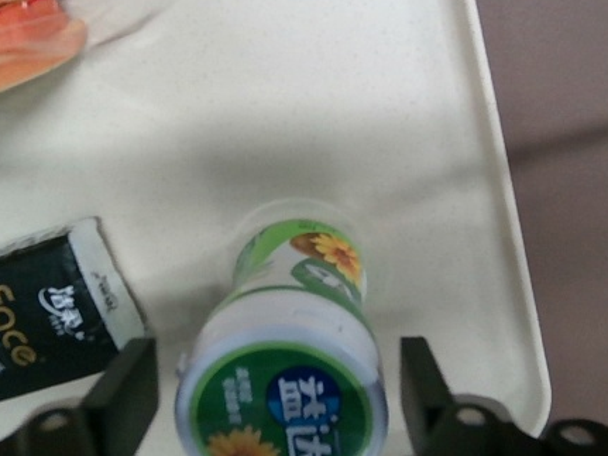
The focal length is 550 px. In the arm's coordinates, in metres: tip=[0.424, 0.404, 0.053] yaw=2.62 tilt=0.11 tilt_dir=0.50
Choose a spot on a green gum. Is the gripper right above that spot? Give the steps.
Green gum: at (282, 370)
Spot straight below the gripper: (282, 352)
Error right in the picture ≈ 0.003 m
Error up in the picture ≈ 0.010 m (as if seen from straight overhead; perspective puts the point's pixel below the landing spot)
Picture right, in the arm's axes = (cos(yaw), sin(yaw)) = (cos(2.62), sin(2.62)) = (-0.867, 0.498)
Picture up, in the arm's axes = (-sin(yaw), cos(yaw)) = (-0.498, -0.867)
Move = error right × picture right + error up × picture up = 0.003 × (-0.867, 0.498) + 0.010 × (-0.498, -0.867) = (-0.008, -0.007) m
New position = tip + move = (0.424, 0.404) + (-0.008, -0.007) = (0.416, 0.397) m
Length of the move = √((-0.008)² + (-0.007)²) = 0.011 m
Lined up (within 0.02 m)? 0.011 < 0.02, so yes
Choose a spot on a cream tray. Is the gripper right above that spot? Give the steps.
Cream tray: at (325, 40)
Spot straight below the gripper: (282, 352)
Error right in the picture ≈ 0.011 m
Error up in the picture ≈ 0.087 m
Picture right, in the arm's axes = (cos(yaw), sin(yaw)) = (cos(2.62), sin(2.62)) = (-0.867, 0.498)
Picture up, in the arm's axes = (-sin(yaw), cos(yaw)) = (-0.498, -0.867)
Move = error right × picture right + error up × picture up = 0.011 × (-0.867, 0.498) + 0.087 × (-0.498, -0.867) = (-0.053, -0.070) m
New position = tip + move = (0.424, 0.404) + (-0.053, -0.070) = (0.371, 0.334) m
Length of the move = √((-0.053)² + (-0.070)²) = 0.088 m
Lined up (within 0.02 m)? 0.088 ≥ 0.02, so no
